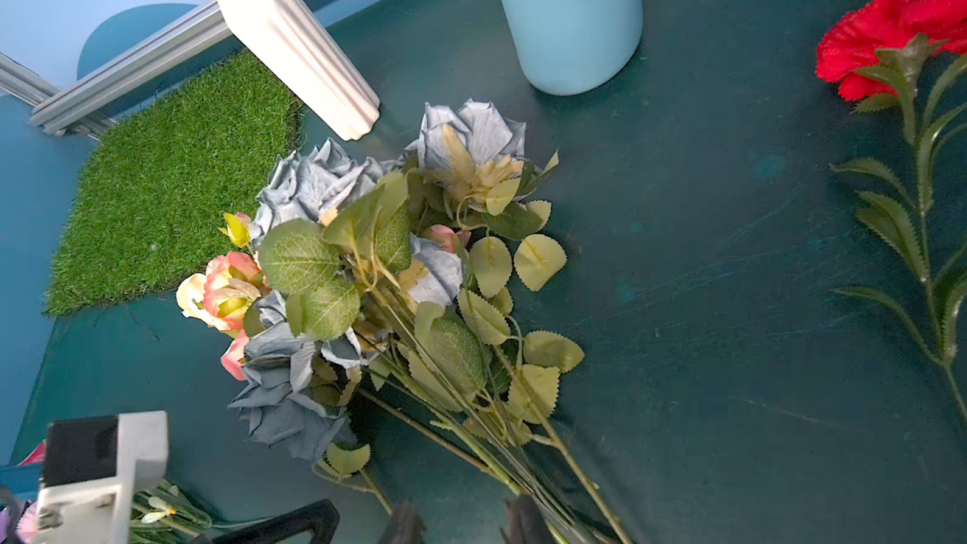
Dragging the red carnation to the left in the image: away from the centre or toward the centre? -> Toward the centre
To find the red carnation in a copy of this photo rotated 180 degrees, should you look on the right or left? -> Left
